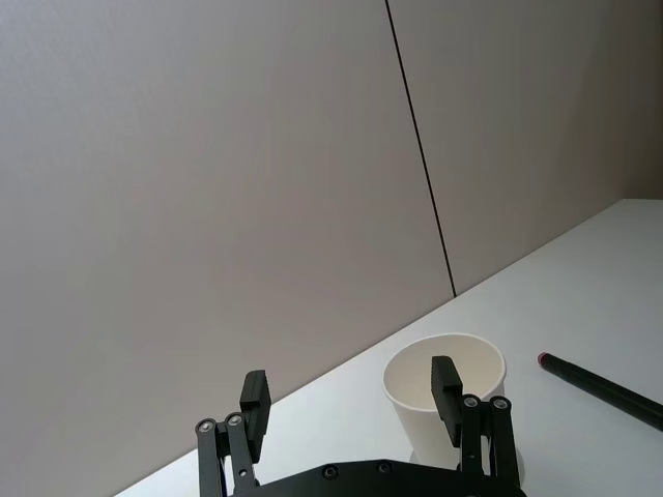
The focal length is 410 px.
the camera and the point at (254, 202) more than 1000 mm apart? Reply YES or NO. NO
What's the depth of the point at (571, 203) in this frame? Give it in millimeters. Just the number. 701
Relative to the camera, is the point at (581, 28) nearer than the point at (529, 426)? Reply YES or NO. NO
